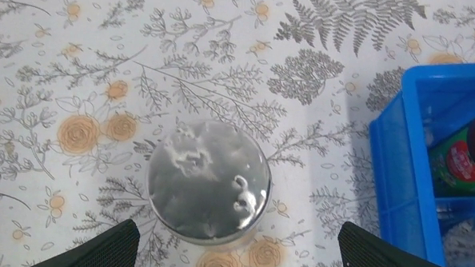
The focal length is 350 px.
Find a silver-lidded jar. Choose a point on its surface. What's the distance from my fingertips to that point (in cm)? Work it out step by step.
Where the fingertips would meet: at (239, 228), depth ≈ 14.9 cm
Silver-lidded jar: at (209, 181), depth ≈ 15.3 cm
Ahead = object depth - fingertip depth = 15.3 - 14.9 = 0.4 cm
Right of the fingertips ≈ -1.4 cm
Down from the fingertips ≈ -2.0 cm
Total distance = √(ahead² + right² + down²) = √(0.4² + (-1.4)² + (-2.0)²) = 2.5 cm
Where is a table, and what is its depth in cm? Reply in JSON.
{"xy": [0, 69], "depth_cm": 33.7}
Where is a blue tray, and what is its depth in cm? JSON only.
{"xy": [386, 181], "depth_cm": 28.0}
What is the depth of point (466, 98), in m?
0.262
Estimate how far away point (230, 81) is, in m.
0.331
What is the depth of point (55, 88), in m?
0.331
